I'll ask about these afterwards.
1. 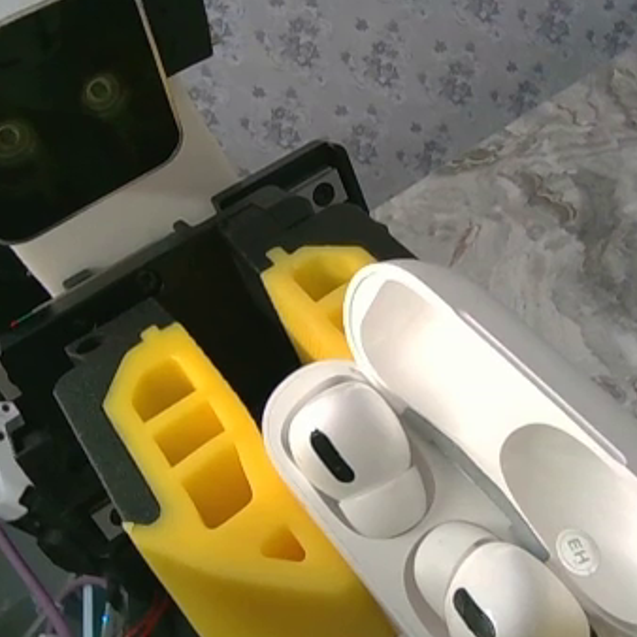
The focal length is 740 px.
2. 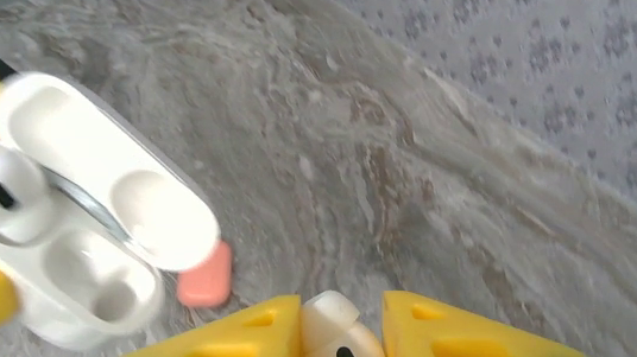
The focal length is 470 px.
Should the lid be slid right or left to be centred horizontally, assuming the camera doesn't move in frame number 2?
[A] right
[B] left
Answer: A
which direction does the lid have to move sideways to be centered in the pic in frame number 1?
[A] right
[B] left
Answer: B
